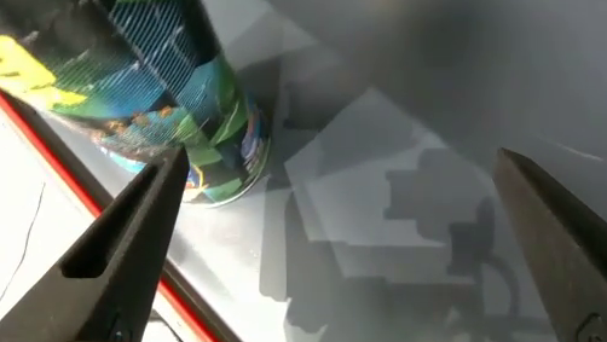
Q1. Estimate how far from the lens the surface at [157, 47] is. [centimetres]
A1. I'd estimate 9 centimetres.

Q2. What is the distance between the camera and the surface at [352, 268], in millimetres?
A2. It's about 198 millimetres away.

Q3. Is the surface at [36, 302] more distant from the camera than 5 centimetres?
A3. yes

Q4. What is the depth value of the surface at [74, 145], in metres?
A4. It's roughly 0.24 metres from the lens.

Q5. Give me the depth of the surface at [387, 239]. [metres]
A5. It's 0.20 metres away.

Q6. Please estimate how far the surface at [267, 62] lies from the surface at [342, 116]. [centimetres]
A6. I get 6 centimetres.

